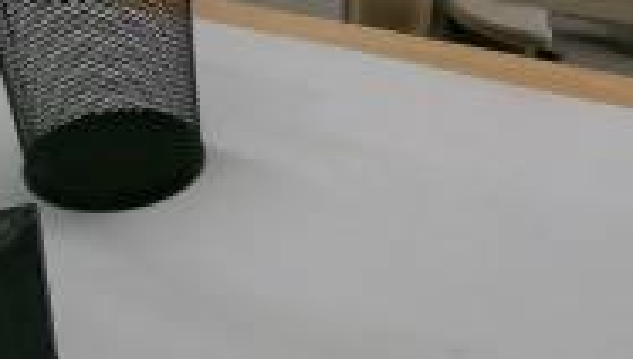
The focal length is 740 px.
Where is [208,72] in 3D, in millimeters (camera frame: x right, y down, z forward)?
(-64, -63, 435)

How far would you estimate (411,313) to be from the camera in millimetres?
264

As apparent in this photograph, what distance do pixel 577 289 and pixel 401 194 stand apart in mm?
88

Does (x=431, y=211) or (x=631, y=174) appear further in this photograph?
(x=631, y=174)

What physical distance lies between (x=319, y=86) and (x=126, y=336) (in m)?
0.214

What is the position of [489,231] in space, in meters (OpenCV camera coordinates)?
(0.072, 0.022, 0.306)

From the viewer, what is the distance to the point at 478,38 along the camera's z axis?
2.068 m

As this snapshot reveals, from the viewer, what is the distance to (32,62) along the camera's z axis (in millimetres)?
280

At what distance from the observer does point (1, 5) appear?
0.892 feet

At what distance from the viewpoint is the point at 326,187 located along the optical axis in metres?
0.334

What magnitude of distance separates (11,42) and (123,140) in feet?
0.184

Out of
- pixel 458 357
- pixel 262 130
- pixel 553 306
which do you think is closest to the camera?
pixel 458 357

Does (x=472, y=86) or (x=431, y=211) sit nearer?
(x=431, y=211)

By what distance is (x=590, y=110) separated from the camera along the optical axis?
1.326 feet

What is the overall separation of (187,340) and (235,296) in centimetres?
2.7

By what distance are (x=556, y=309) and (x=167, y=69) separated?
177mm

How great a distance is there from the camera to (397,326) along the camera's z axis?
258 millimetres

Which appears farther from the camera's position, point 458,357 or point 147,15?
point 147,15

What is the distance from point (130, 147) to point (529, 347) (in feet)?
0.571

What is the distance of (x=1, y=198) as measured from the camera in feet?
1.053

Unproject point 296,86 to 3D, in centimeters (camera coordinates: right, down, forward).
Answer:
(-1.1, -5.3, 42.3)

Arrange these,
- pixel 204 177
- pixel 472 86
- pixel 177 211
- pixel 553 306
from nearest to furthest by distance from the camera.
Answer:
pixel 553 306
pixel 177 211
pixel 204 177
pixel 472 86

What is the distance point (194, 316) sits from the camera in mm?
260
